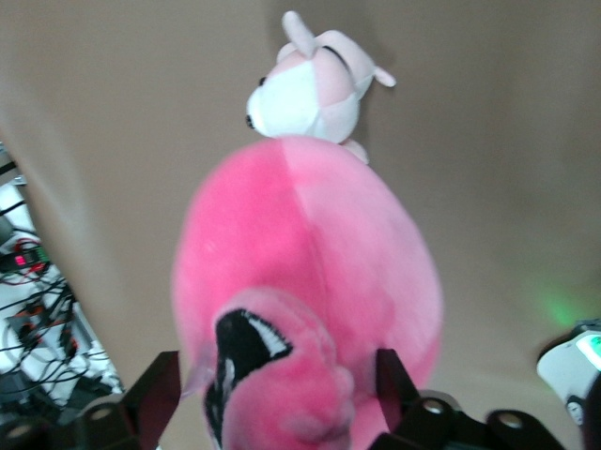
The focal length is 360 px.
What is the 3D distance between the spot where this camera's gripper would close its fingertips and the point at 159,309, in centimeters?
61.1

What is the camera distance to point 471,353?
2.376ft

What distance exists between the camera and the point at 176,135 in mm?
525

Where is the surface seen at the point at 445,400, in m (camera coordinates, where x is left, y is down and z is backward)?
(-0.043, 0.053, -0.108)

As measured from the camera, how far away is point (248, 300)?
5.26 inches

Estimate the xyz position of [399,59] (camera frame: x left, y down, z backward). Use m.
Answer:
(-0.125, -0.216, -0.466)

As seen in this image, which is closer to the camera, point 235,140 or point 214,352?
point 214,352

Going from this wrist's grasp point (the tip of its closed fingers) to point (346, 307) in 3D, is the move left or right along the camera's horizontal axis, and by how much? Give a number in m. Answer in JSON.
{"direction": "right", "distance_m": 0.029}

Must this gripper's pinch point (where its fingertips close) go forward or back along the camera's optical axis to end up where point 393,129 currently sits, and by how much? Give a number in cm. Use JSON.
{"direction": "forward", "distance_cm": 34.7}

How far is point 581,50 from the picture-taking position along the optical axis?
453 mm

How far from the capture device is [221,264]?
15.4 cm

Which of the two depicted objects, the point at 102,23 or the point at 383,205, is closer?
the point at 383,205

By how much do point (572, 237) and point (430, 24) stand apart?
0.406m

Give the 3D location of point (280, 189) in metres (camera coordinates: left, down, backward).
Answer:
(0.010, -0.016, -0.164)

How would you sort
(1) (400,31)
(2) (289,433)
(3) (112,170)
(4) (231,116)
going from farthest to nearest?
(3) (112,170)
(4) (231,116)
(1) (400,31)
(2) (289,433)

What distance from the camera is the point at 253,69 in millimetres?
479

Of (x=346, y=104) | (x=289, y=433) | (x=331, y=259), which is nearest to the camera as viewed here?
(x=289, y=433)

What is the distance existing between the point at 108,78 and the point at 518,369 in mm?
906

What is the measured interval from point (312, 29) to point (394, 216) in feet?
1.205

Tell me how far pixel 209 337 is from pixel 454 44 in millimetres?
474

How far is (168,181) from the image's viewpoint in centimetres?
56.2

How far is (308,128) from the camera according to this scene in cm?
34.4

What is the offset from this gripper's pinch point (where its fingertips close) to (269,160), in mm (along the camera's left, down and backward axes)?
(5, -91, -7)

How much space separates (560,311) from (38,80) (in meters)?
0.918

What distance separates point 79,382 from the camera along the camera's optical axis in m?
0.852

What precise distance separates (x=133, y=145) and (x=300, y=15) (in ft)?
0.978

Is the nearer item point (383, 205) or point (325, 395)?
point (325, 395)
